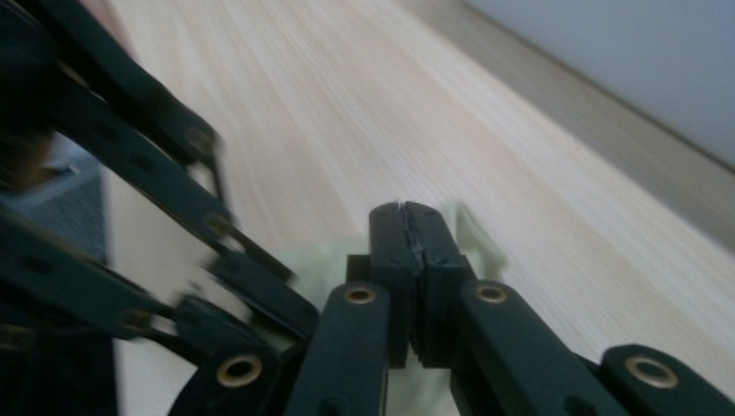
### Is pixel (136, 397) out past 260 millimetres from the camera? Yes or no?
no

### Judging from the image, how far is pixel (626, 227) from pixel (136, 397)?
The estimated distance from pixel (136, 397) to pixel (626, 227) is 198 millimetres.

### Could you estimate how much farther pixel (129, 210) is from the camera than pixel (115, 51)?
Along the depth axis, pixel (129, 210) lies beyond pixel (115, 51) by 100 millimetres.

